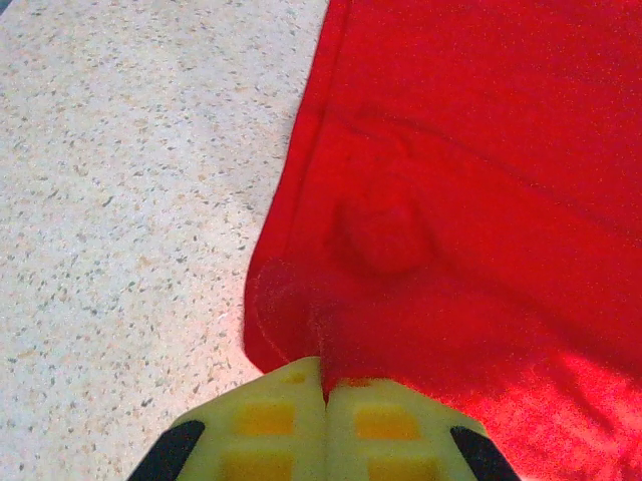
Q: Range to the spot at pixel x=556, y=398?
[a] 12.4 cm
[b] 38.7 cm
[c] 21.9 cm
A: [c]
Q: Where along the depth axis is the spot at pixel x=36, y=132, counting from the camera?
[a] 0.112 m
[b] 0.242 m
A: [b]
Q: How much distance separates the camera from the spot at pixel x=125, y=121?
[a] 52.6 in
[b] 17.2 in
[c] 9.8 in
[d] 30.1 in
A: [c]
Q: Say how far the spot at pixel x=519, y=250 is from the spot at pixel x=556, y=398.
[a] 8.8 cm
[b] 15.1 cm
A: [a]
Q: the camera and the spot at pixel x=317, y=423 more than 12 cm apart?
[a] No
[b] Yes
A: [a]
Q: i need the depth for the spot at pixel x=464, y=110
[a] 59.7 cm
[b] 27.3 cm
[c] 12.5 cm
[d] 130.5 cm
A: [b]
